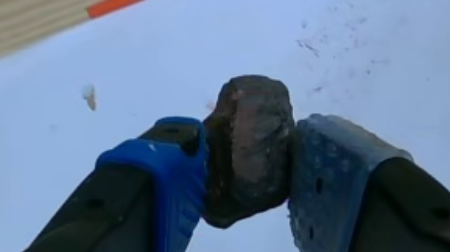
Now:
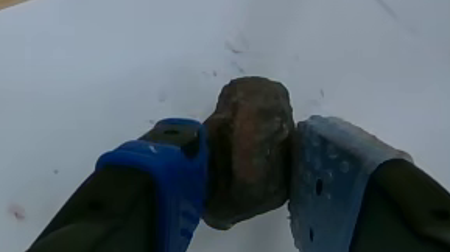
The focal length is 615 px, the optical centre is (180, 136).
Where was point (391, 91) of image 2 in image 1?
[445, 12]
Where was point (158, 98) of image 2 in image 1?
[299, 26]
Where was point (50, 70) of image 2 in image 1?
[232, 13]
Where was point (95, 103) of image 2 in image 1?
[260, 31]
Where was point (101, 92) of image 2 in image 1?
[264, 24]
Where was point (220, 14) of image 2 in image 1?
out of view
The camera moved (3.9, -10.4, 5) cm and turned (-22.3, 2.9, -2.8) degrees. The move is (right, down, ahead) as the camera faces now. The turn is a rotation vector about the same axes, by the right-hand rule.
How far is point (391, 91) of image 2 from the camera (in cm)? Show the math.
Match in image 1: (445, 12)
Lens distortion: small
Without the rotation = (445, 12) rotated by (22.3, -2.9, 2.8) degrees = (463, -252)
Disparity in y = -252 - 91 = -343 px
Pixels from centre = -252 - 136 = -388 px
Depth = (focal length * move down - pixels from centre * move ahead) / disparity = (615 * (-10.4) - (-388) * 5) / (-343) = (-6396 - (-1940)) / (-343) = -4456 / (-343) = 13.0 cm
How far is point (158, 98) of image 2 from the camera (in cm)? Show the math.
Match in image 1: (299, 26)
Lens distortion: small
Without the rotation = (299, 26) rotated by (22.3, -2.9, 2.8) degrees = (296, -246)
Disparity in y = -246 - 98 = -344 px
Pixels from centre = -246 - 136 = -382 px
Depth = (focal length * move down - pixels from centre * move ahead) / disparity = (615 * (-10.4) - (-382) * 5) / (-344) = (-6396 - (-1910)) / (-344) = -4486 / (-344) = 13.0 cm
